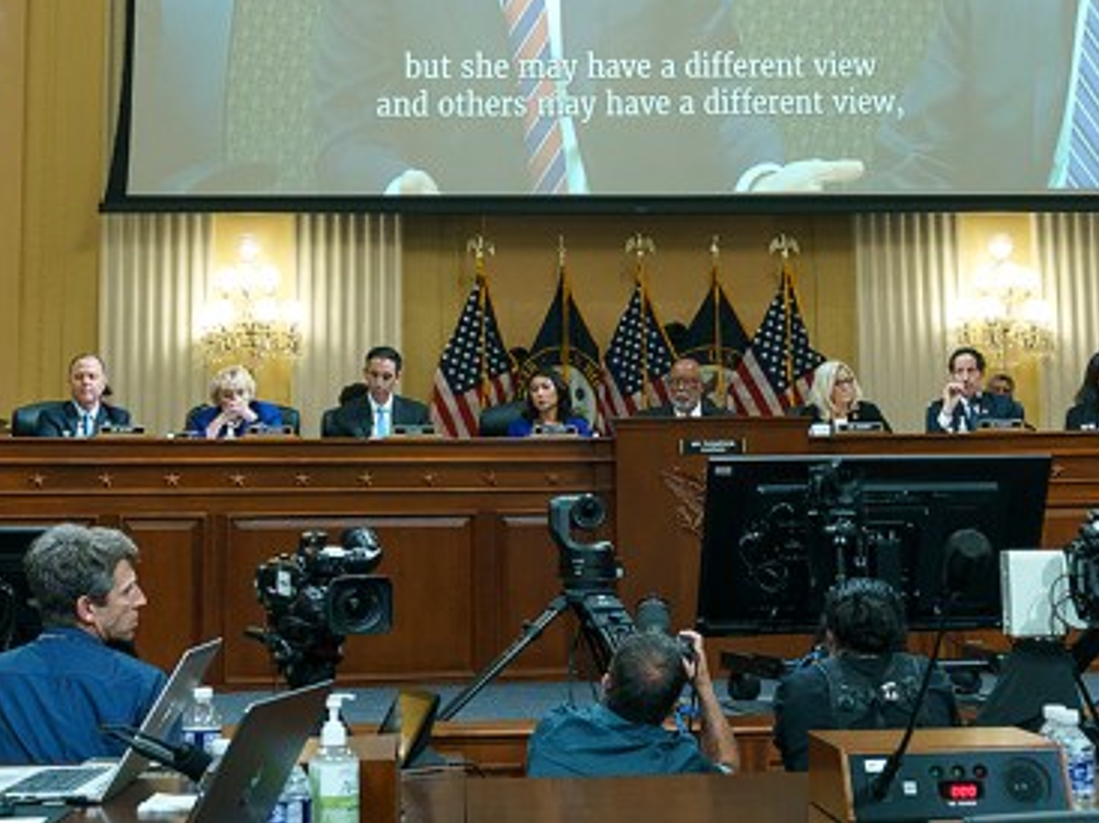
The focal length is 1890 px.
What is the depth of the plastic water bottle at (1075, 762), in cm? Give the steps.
Endpoints: (1053, 703), (1093, 807)
True size ~ 19.4 cm
Apparent size = sqrt((1093 - 1053)**2 + (807 - 703)**2) = 111 px
Depth = focal length * true size / apparent size = 1890 * 19.4 / 111 = 330.3 cm
